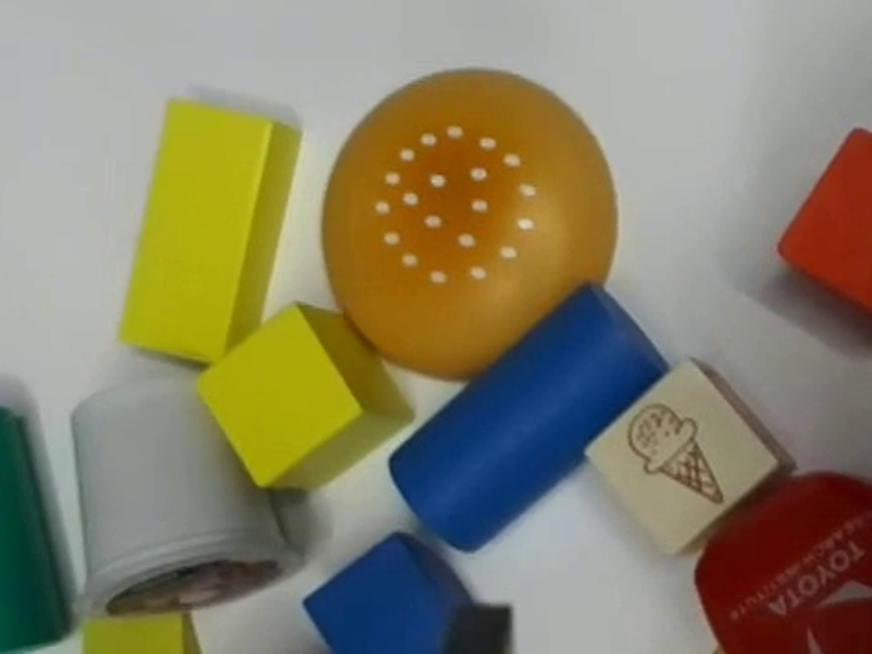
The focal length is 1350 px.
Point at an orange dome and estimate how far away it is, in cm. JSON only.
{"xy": [472, 190], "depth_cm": 28.8}
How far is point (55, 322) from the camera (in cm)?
33.8
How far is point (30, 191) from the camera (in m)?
0.339
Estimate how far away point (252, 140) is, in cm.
30.9
